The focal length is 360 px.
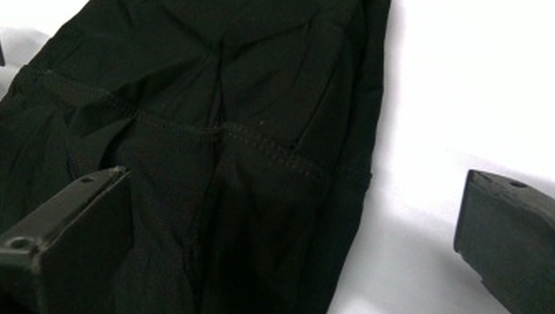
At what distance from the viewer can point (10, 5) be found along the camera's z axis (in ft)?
0.839

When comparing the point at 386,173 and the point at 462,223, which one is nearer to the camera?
the point at 462,223

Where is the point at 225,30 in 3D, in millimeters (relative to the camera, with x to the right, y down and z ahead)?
(-22, -53, 150)

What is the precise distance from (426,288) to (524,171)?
0.046m

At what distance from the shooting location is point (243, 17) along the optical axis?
0.480ft

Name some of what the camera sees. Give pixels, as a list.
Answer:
- black garment (221,122)

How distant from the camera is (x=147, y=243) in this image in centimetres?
14.1

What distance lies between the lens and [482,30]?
0.133 meters

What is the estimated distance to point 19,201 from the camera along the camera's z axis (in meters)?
0.158

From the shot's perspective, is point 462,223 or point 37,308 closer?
point 37,308

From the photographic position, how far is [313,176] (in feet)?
0.381

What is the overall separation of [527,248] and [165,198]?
0.384 feet

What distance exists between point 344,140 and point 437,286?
5.3cm

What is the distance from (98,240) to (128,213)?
0.015 meters

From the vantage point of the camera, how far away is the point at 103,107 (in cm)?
16.1

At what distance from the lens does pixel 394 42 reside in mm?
143

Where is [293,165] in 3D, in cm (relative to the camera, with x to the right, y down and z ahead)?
(0.5, 0.3, 11.5)

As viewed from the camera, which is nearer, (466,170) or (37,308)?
(37,308)
